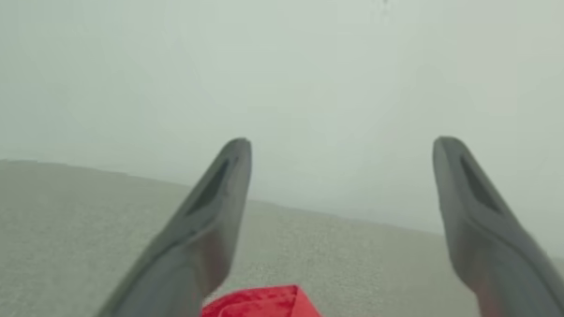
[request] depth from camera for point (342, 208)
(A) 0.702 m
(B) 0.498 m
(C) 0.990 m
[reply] A
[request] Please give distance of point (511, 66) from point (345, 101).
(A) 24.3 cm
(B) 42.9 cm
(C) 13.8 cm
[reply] A
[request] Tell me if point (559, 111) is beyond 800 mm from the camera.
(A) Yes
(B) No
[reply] B
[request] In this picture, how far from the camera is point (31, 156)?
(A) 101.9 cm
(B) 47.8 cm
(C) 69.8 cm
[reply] C
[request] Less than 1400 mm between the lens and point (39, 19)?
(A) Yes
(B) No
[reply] A
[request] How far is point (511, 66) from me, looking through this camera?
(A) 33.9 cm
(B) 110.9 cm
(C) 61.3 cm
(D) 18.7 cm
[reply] C
